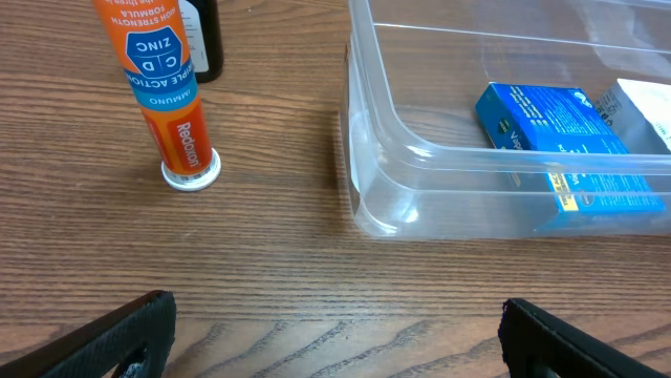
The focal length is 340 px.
end effector aim correction toward the blue box at pixel x=539, y=119:
14.1 centimeters right, 1.3 centimeters up
the blue box at pixel x=539, y=119 forward separation from fingertips along the gripper's pointing direction:
16.3 centimeters
horizontal and vertical end effector correction for the dark bottle at pixel x=211, y=41:
8.4 centimeters left, 6.2 centimeters up
required vertical fingertip shift to the orange tube at pixel x=143, y=24, wrist frame:
7.2 centimeters up
